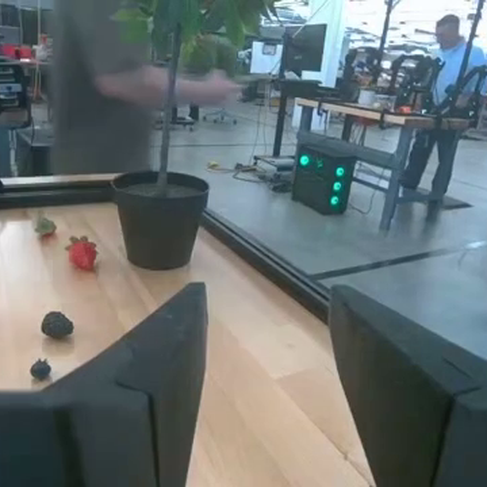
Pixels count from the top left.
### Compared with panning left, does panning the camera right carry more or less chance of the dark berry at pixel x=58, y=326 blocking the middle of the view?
less

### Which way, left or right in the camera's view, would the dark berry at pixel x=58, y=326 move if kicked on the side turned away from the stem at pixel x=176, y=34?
right

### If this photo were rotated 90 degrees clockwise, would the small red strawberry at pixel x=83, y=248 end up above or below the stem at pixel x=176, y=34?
above

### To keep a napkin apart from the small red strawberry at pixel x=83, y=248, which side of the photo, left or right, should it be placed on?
right

